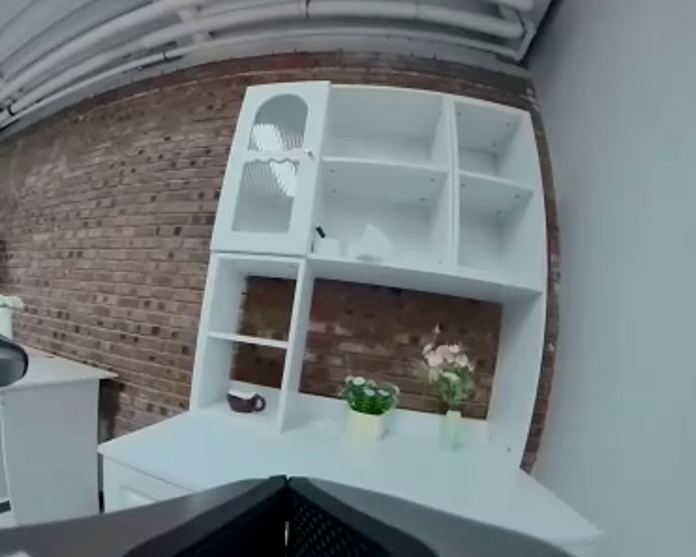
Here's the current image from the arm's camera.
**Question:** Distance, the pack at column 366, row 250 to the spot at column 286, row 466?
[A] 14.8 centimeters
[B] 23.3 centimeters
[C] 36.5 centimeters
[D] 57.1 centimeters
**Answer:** [D] 57.1 centimeters

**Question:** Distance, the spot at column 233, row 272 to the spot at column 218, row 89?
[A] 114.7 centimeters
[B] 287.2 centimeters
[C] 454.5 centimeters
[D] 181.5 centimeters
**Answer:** [A] 114.7 centimeters

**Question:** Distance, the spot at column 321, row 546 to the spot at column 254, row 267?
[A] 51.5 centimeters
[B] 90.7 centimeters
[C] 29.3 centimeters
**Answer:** [B] 90.7 centimeters

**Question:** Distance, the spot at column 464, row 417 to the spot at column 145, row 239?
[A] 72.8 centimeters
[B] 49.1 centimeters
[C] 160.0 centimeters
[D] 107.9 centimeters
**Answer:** [C] 160.0 centimeters

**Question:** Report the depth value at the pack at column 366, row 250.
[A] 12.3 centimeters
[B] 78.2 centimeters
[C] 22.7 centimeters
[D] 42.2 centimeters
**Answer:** [B] 78.2 centimeters

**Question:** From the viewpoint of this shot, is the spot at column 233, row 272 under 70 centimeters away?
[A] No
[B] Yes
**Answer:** [A] No

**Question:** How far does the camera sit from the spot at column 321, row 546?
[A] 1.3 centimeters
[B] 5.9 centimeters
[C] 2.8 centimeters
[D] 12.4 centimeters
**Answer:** [B] 5.9 centimeters

